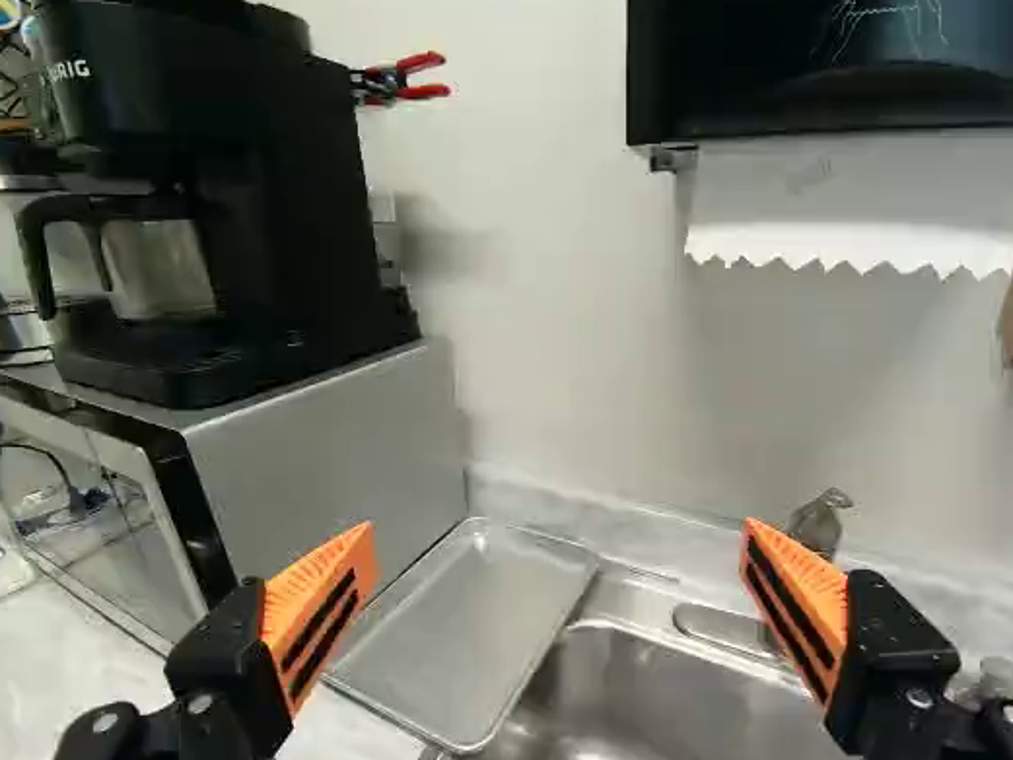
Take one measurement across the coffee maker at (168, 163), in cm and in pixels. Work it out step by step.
Actual size: about 29.5 cm
Edges: (47, 196), (355, 114)
Size in pixels = sqrt((355 - 47)^2 + (196 - 114)^2) = 319 px
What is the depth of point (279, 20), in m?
0.397
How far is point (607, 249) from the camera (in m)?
0.572
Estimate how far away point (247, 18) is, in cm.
37.4
